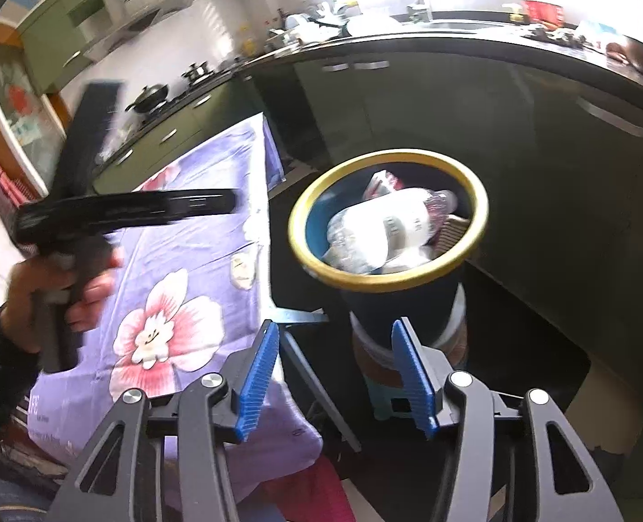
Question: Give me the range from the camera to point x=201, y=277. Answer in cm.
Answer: Point x=201, y=277 sits about 26.0 centimeters away.

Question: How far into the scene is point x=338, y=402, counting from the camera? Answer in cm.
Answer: 77.8 centimeters or so.

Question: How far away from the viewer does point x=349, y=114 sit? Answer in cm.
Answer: Somewhere near 90.6 centimeters.

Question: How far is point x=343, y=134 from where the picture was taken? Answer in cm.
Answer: The camera is 104.5 centimeters from point x=343, y=134.

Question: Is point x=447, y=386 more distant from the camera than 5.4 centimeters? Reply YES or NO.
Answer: YES.

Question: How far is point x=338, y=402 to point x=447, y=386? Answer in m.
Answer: I get 0.807 meters.

